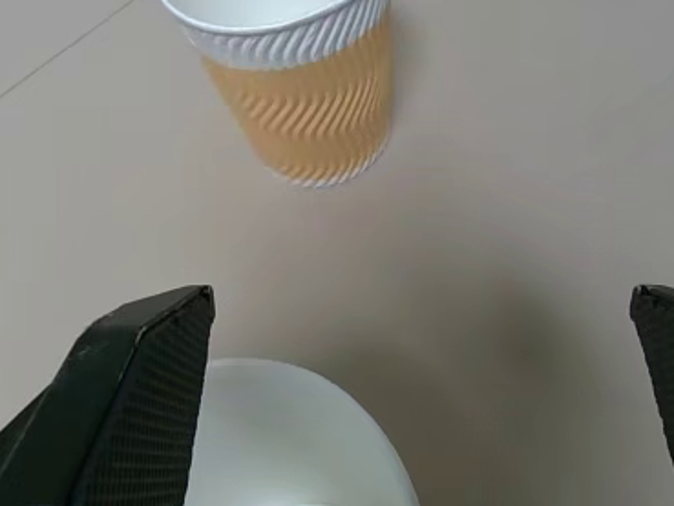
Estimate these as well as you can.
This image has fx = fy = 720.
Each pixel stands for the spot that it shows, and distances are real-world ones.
**Give an estimate of the distance between pixel (201, 269) and pixel (134, 223). Round it.**
As the crow flies, pixel (201, 269) to pixel (134, 223) is 4 cm.

**How far away does pixel (539, 94) sit from the point where this was shot? Round it.**
In this image, the depth of pixel (539, 94) is roughly 28 cm.

**Quick one: how much further out is pixel (134, 223) than pixel (291, 103)? Round it.**
How much farther pixel (134, 223) is than pixel (291, 103) from the camera: 5 cm.

**Along the viewing direction, how far away is pixel (201, 269)? Round it.**
Along the camera's viewing axis, pixel (201, 269) is 27 cm out.

**Along the viewing direction, how far away is pixel (607, 11)? Round it.**
Pixel (607, 11) appears at a camera distance of 30 cm.

**Pixel (121, 90) or pixel (192, 417): which one is farther away from the camera?**
Between pixel (121, 90) and pixel (192, 417), the one lying at greater depth is pixel (121, 90).

**Calculate the distance from pixel (121, 90) to pixel (539, 94). Round it.**
The direct distance between pixel (121, 90) and pixel (539, 94) works out to 18 cm.

